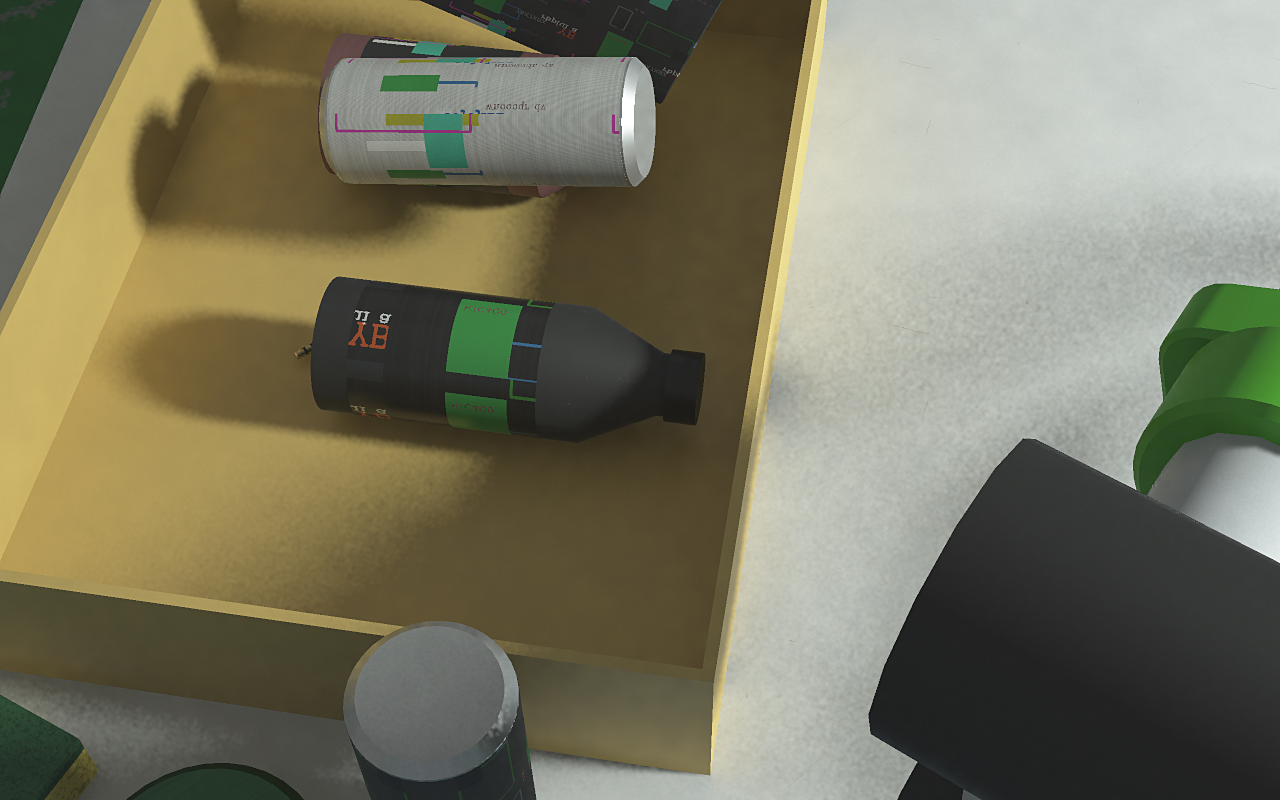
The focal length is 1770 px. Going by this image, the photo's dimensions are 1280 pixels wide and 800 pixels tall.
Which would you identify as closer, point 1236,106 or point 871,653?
point 871,653

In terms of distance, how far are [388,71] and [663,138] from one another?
16.1 cm

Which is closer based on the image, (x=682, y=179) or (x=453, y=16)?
(x=682, y=179)

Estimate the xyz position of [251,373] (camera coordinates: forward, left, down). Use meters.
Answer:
(0.765, 0.168, -0.011)

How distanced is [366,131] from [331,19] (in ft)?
0.63

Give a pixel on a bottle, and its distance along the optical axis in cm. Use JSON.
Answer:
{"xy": [492, 363], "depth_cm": 70.2}

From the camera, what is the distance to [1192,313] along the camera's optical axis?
548 mm

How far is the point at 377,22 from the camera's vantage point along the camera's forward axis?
0.90 meters

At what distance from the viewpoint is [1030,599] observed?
32.9 centimetres

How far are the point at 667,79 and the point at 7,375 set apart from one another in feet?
1.03

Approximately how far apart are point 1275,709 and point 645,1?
519mm

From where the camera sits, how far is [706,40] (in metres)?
0.88

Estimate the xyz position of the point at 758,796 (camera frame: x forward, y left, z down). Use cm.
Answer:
(65.0, -4.4, 14.6)

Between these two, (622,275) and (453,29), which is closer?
(622,275)

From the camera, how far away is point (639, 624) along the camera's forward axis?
0.69 metres

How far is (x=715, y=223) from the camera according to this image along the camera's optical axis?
81.2 cm

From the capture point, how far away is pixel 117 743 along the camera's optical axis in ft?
2.19

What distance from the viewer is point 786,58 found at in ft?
2.87
